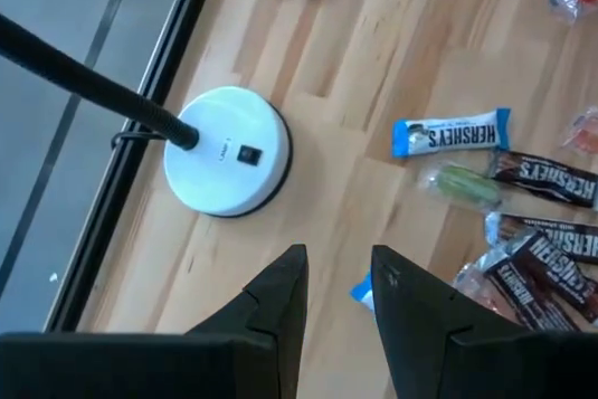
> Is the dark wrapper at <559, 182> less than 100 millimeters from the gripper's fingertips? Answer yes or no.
No.
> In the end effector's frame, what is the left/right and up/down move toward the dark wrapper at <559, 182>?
176 millimeters to the right, then 23 millimeters down.
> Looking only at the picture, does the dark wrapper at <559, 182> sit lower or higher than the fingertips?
Higher.
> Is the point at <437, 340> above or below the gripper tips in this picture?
Below.
